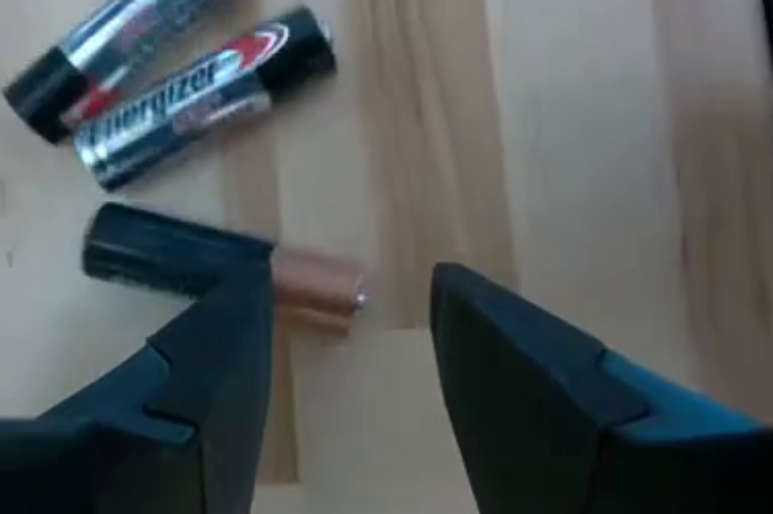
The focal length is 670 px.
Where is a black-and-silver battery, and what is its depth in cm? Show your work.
Pixel: (62, 91)
Edge pixels: (107, 5), (152, 59)
Size in the image = sqrt((152 - 107)^2 + (59 - 5)^2) = 70 px
Actual size: about 1.2 cm
Depth = focal length * actual size / size in the image = 670 * 1.2 / 70 = 11.5 cm
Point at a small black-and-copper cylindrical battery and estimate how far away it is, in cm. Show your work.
Pixel: (149, 249)
Edge pixels: (87, 236), (365, 300)
Size in the image = sqrt((365 - 87)^2 + (300 - 236)^2) = 285 px
Actual size: about 5.1 cm
Depth = focal length * actual size / size in the image = 670 * 5.1 / 285 = 12.0 cm
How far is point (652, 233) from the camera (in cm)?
12.5
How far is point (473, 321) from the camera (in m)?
0.085
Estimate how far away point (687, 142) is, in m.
0.127
